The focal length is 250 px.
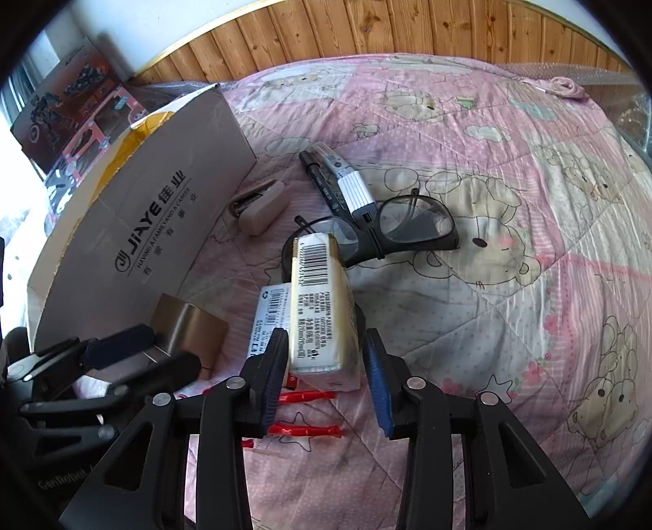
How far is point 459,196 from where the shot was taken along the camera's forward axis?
198mm

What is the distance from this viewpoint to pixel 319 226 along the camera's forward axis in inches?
7.95

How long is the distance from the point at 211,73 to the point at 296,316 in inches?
31.69

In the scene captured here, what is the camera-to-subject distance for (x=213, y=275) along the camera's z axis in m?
0.221

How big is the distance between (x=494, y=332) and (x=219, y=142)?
30.2 centimetres

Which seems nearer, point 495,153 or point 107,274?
point 107,274

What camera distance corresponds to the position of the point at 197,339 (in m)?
0.159

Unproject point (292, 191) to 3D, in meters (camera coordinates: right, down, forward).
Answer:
(-0.031, -0.080, 0.249)

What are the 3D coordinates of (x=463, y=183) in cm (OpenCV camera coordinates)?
(13.6, -8.3, 20.5)

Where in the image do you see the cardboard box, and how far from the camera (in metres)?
[135,228], 0.164 metres

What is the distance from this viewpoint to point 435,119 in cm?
26.5

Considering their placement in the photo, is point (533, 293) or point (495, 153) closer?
point (533, 293)

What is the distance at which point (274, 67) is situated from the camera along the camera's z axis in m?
0.496

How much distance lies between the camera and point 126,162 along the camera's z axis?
141 mm

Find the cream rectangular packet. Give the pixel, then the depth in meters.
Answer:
(323, 309), 0.110 meters

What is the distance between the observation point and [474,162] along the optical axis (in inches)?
8.48

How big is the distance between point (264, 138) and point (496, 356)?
0.375 metres

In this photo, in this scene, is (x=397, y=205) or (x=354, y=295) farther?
(x=397, y=205)

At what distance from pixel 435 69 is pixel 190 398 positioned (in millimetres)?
622
